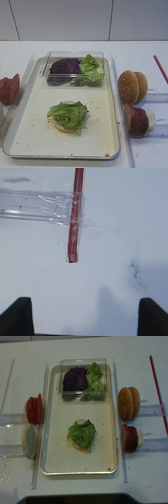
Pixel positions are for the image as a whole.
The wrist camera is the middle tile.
Prompt: From the viewpoint of this shot, is the red strip @ (x=77, y=196) under 710 millimeters away?
Response: Yes

Prompt: From the viewpoint of this shot, is the spot at (x=156, y=209) under 410 millimeters away?
Response: Yes

Prompt: From the viewpoint of this shot, is the spot at (x=26, y=198) under 500 millimeters away?
Response: Yes

Prompt: From the viewpoint of this shot, is the spot at (x=53, y=323) under 500 millimeters away?
Response: Yes

Prompt: From the viewpoint of this shot, is the spot at (x=50, y=266) under 700 millimeters away?
Response: Yes

Prompt: From the viewpoint of this shot, is the spot at (x=77, y=175) under 640 millimeters away?
Response: Yes

Prompt: How much distance lies between the spot at (x=77, y=175) and the red strip @ (x=77, y=196), point to point?
Response: ~31 millimeters

